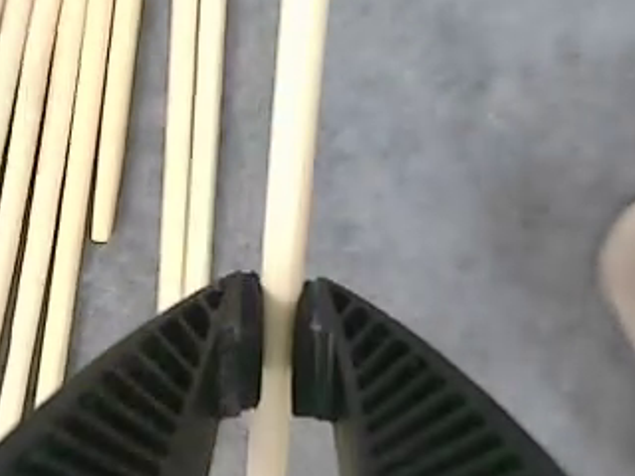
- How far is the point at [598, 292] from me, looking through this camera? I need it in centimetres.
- Approx. 23.1 centimetres.
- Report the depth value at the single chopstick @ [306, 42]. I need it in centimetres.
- Approx. 11.8 centimetres.
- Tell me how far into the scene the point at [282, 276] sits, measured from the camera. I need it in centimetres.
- Approx. 13.3 centimetres.
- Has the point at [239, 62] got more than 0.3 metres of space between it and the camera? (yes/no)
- No.
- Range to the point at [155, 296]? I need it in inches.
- Approx. 8.6 inches.
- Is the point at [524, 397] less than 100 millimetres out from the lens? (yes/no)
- No.
